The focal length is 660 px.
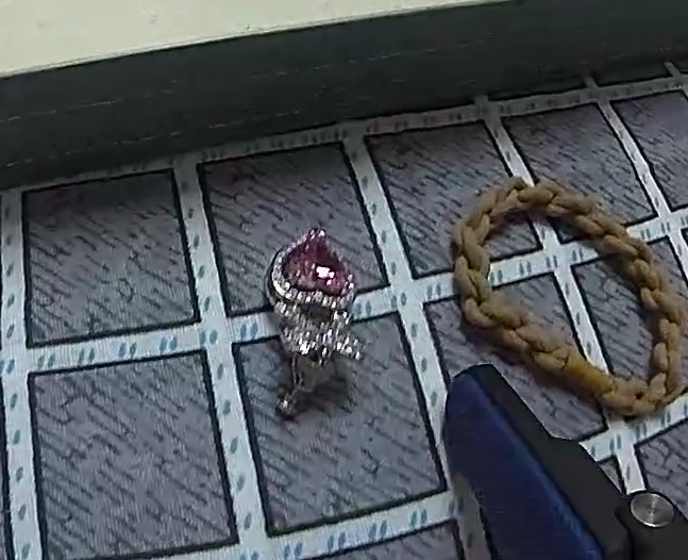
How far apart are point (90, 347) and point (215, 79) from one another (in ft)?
0.19

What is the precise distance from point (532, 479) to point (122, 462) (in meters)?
0.07

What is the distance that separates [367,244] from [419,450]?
44mm

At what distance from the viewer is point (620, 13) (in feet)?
0.50

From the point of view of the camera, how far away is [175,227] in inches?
5.23

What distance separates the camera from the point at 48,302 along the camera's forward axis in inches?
4.73

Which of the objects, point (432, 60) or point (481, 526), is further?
point (432, 60)

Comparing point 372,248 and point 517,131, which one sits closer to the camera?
point 372,248

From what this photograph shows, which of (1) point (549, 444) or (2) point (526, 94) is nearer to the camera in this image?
(1) point (549, 444)

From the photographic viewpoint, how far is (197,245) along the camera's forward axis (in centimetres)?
13.2

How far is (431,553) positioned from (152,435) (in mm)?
56

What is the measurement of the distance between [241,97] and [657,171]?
0.11 m

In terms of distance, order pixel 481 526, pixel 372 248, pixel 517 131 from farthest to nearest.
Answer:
pixel 517 131, pixel 372 248, pixel 481 526

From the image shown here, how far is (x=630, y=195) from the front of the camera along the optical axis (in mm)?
159

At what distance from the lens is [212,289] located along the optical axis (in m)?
0.13

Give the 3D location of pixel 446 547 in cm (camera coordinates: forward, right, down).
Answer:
(11.5, 2.1, 4.9)

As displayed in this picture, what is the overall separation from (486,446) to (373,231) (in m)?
0.05

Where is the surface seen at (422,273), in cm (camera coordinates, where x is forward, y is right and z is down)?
(13.8, 1.7, -0.1)

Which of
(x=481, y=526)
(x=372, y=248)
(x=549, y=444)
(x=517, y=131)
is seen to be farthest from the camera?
(x=517, y=131)

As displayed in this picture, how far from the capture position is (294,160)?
145 millimetres

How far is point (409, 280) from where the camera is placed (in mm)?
137

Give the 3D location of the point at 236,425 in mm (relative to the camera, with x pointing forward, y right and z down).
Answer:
(118, -19, 27)

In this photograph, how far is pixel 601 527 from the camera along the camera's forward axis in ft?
0.26
